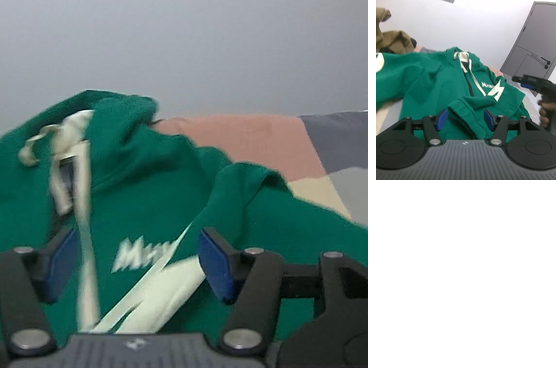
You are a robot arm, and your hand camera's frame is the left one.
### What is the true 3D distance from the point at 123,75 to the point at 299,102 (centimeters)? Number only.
80.0

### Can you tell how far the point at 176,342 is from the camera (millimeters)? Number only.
59

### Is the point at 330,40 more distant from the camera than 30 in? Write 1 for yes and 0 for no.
1

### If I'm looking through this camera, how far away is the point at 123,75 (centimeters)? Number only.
143.7

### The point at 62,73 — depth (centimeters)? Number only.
140.1

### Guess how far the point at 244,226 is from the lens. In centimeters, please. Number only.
29.8

